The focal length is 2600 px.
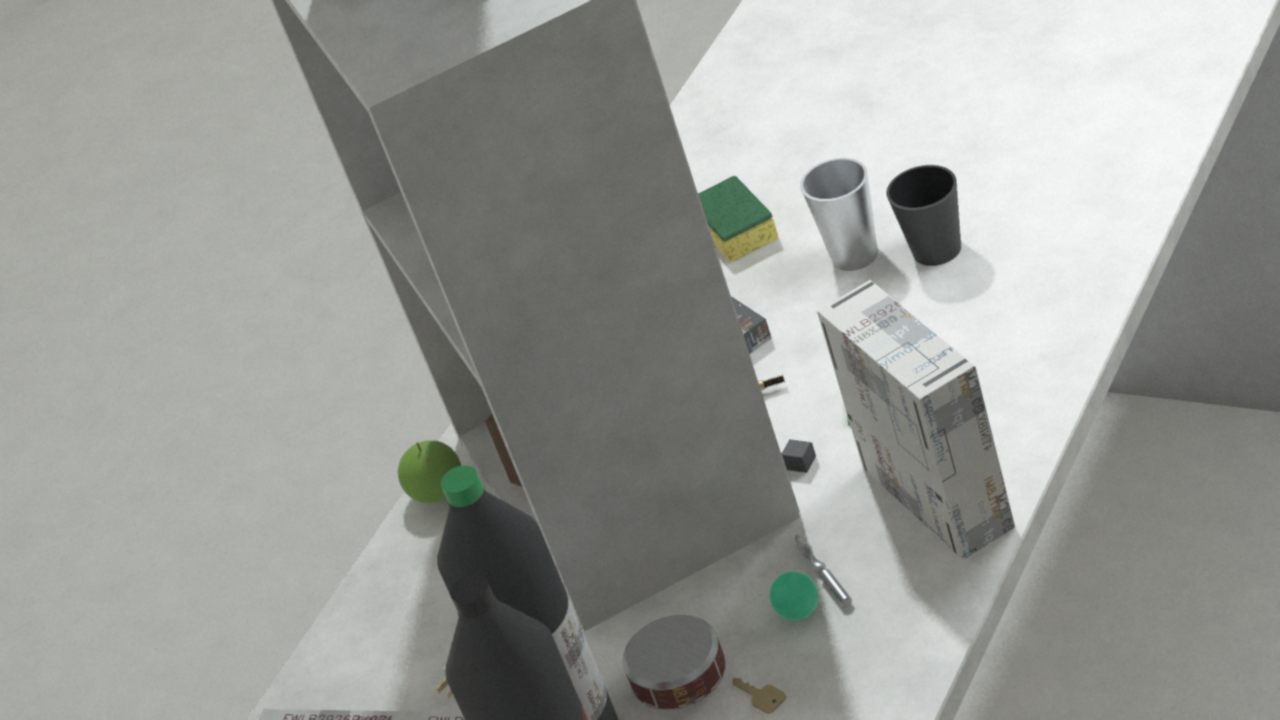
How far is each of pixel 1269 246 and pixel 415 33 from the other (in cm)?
174.6

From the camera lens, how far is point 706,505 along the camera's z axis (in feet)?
7.555

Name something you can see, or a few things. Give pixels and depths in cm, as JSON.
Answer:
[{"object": "key", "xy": [762, 695], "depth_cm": 220.2}, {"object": "can", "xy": [674, 662], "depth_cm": 221.4}]

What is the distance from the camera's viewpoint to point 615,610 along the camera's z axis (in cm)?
232.3

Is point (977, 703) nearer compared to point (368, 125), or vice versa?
point (368, 125)

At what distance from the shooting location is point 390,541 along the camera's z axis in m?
2.482

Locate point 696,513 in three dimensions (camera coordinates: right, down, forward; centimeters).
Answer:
(5.0, 13.6, 230.3)

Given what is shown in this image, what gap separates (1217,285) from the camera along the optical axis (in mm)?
3530

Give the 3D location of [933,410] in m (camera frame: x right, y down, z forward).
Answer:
(0.243, 0.042, 2.155)

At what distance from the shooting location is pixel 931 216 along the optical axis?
2523 mm

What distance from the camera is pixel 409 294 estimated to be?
8.011ft

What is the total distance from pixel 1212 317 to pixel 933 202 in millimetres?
1111

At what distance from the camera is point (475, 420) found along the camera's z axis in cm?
255.0

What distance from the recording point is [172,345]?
4.476 meters

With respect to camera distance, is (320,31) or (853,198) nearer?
(320,31)

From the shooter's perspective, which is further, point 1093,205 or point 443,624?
point 1093,205

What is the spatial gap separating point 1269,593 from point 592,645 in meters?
1.396

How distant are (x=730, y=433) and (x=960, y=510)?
210 mm
